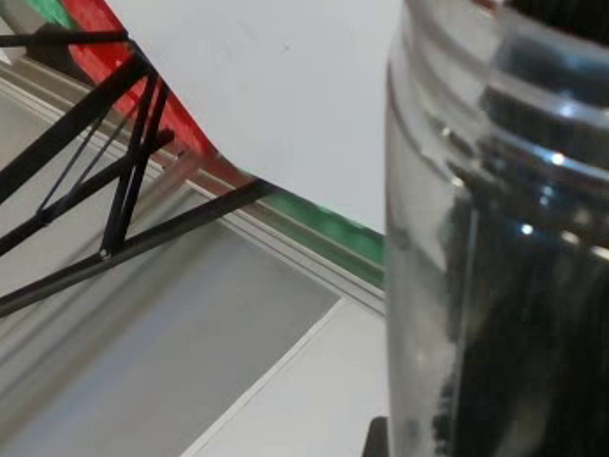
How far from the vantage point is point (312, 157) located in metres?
0.670

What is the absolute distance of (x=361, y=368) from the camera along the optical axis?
2.897 feet

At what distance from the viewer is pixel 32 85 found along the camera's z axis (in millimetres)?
1539

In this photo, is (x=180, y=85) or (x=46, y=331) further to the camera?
(x=46, y=331)

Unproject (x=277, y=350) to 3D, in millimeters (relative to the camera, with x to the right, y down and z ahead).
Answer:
(-25, 110, 953)

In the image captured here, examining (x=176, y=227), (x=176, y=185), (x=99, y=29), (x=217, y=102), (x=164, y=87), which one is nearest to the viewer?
(x=217, y=102)

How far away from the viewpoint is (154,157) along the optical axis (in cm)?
117.9

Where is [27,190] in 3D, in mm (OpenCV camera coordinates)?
(-324, -44, 1271)

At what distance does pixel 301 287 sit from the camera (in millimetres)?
1003

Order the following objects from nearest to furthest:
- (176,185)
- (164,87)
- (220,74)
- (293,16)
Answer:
1. (293,16)
2. (220,74)
3. (164,87)
4. (176,185)

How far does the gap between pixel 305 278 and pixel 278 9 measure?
50.1 cm

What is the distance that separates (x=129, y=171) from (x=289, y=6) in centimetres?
42.1

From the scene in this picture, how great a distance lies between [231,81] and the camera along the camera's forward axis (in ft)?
2.259

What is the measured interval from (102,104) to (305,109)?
1.244 feet

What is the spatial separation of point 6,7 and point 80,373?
439 millimetres

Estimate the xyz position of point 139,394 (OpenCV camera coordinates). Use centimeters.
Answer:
(-15.4, 15.6, 99.8)

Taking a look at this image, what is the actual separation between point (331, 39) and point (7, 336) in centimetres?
69.3

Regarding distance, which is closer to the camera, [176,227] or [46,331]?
[176,227]

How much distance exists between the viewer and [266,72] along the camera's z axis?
2.041 ft

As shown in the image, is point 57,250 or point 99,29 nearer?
point 99,29

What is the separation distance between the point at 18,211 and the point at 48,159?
1.161 feet

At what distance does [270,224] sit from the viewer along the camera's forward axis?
100.0 centimetres

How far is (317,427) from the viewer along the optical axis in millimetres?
857
